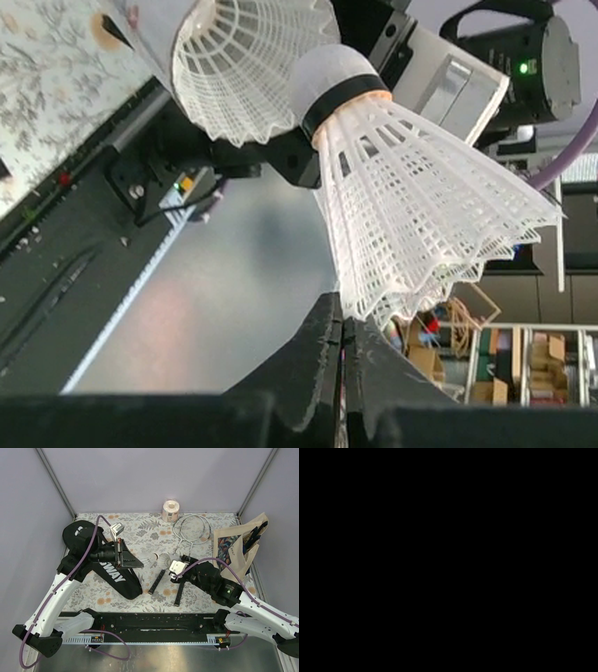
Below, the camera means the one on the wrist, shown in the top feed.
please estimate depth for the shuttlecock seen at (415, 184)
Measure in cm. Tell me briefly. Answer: Roughly 13.9cm.
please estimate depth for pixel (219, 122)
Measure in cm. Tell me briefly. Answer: Roughly 20.6cm.
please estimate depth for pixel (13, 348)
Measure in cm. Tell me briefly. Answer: Roughly 46.2cm.
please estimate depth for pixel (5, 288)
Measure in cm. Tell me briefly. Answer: Roughly 45.9cm.
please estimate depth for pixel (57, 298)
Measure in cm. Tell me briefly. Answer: Roughly 50.2cm.
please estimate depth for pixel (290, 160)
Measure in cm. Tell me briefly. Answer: Roughly 26.6cm.
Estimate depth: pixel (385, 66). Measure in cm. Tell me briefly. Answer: 25.9cm, roughly.
